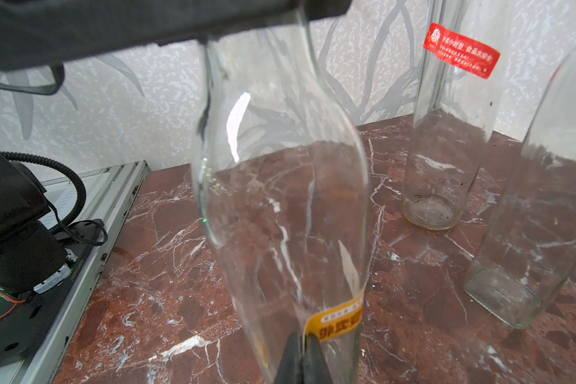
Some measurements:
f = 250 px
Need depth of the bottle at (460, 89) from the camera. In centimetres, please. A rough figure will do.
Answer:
22cm
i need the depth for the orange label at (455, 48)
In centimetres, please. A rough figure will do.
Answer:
21cm
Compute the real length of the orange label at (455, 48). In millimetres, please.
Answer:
67mm
